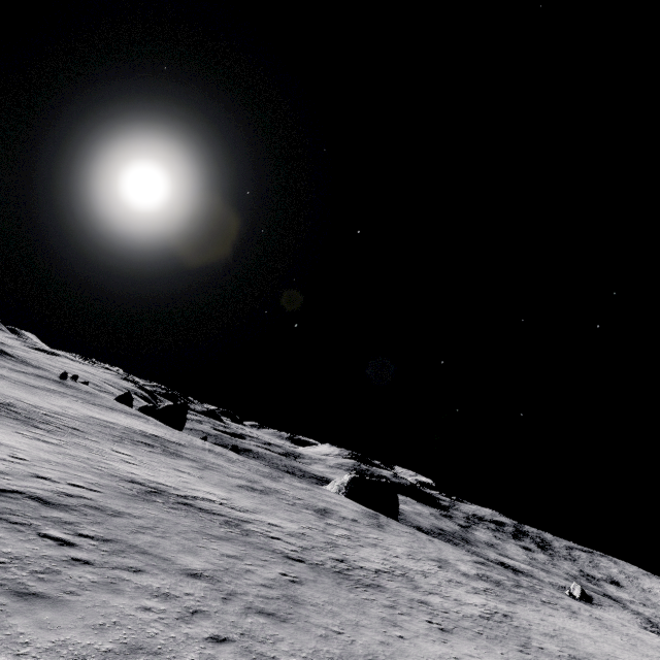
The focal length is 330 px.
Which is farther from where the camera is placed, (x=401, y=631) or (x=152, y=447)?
(x=152, y=447)

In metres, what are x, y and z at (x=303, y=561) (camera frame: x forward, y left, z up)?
(15.47, 1.23, -10.85)

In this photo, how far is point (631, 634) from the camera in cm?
2639

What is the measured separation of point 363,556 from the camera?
69.3 feet

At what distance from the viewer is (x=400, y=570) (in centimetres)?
2098

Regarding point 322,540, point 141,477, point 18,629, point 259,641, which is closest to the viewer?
point 18,629

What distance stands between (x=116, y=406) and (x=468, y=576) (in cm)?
5932

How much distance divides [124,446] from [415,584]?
24.9 m

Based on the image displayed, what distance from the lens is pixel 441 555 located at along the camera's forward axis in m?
33.0

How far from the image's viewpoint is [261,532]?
1770 centimetres

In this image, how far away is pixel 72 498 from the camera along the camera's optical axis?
1246 centimetres

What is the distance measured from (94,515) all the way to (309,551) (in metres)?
10.8

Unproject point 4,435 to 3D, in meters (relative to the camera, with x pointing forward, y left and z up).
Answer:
(17.92, 17.67, -5.74)

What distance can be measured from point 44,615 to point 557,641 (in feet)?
78.4

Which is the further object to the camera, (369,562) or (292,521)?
(292,521)

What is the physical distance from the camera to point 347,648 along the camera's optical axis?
30.1ft

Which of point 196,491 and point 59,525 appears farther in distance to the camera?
point 196,491

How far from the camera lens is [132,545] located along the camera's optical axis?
10477 mm

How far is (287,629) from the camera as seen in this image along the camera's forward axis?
353 inches

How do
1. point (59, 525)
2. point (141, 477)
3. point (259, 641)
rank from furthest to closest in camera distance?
point (141, 477) > point (59, 525) > point (259, 641)

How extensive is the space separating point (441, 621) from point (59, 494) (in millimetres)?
16541

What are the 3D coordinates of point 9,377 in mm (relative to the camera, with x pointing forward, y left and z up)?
(43594, 42300, -6335)

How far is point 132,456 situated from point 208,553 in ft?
56.5
